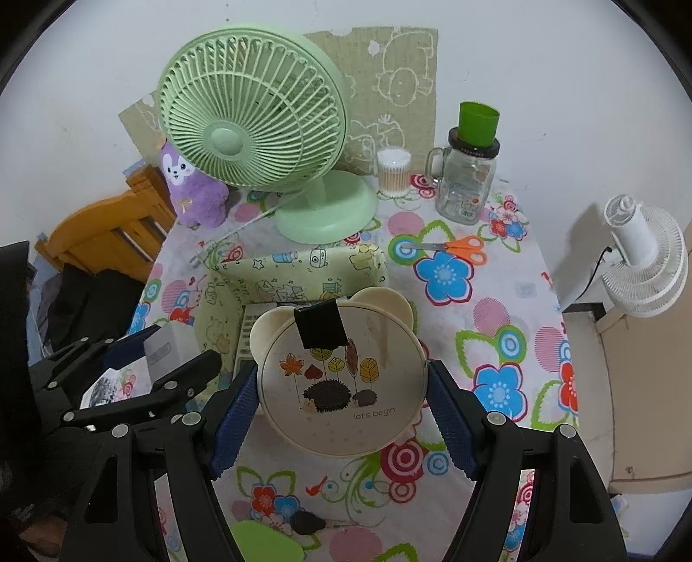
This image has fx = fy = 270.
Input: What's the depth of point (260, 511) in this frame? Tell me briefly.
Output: 22.2 cm, roughly.
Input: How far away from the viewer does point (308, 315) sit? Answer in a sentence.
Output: The camera is 10.4 cm from point (308, 315).
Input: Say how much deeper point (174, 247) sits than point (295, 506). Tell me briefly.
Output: Approximately 22.9 cm.
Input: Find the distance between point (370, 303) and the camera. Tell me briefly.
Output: Somewhere near 10.9 cm.
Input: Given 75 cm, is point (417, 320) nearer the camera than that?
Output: yes
